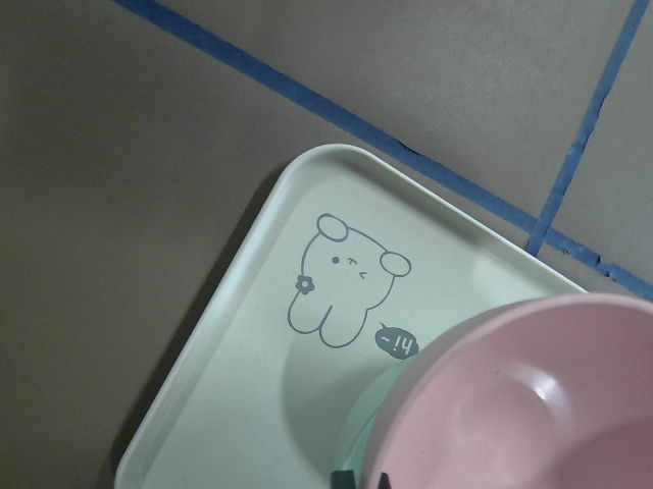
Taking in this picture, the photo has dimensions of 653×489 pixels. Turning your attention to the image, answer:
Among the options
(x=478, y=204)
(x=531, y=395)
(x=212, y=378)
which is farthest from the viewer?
(x=478, y=204)

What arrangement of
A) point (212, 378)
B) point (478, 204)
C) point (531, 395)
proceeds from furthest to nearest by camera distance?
point (478, 204) > point (212, 378) > point (531, 395)

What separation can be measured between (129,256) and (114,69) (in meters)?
0.09

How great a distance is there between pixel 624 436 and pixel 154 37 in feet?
0.93

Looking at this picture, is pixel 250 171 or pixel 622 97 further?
pixel 622 97

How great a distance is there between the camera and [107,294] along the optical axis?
230 millimetres

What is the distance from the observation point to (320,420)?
0.852 ft

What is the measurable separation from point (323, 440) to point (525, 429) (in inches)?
4.12

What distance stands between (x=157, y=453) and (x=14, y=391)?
0.07m

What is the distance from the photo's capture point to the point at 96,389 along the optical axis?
232 mm

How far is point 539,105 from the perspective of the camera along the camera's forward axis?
0.902 ft

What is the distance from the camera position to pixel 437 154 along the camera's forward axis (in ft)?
0.86

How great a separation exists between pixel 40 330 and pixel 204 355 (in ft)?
0.25

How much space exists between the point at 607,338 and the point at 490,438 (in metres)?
0.07

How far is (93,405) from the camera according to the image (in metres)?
0.23

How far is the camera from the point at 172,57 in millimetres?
227

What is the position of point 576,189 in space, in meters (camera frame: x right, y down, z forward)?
(0.151, -0.035, 0.286)

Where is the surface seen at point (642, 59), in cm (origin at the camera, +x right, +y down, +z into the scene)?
(19.3, -11.5, 28.9)

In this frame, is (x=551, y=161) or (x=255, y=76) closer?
(x=255, y=76)

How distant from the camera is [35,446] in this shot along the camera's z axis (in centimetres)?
22.8

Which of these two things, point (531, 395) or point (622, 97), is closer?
point (531, 395)

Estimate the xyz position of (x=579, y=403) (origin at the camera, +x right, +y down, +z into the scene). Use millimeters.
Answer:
(115, 72, 216)

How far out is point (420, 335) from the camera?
0.884ft
